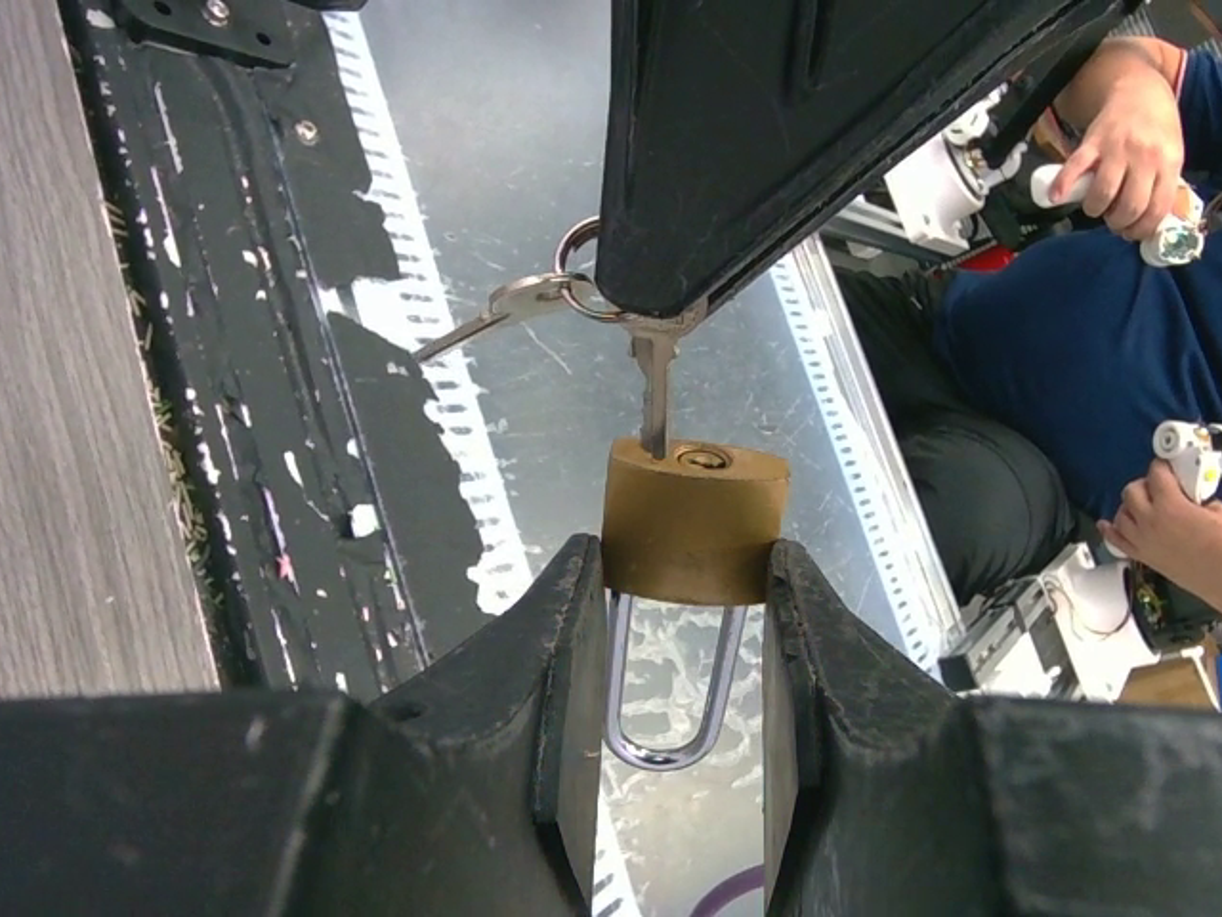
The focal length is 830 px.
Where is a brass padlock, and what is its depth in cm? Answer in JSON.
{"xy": [692, 501], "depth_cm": 13.1}
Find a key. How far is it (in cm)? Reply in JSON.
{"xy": [529, 297], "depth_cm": 11.8}
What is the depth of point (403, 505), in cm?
34.0
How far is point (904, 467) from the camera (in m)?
0.742
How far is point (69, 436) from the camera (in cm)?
25.9
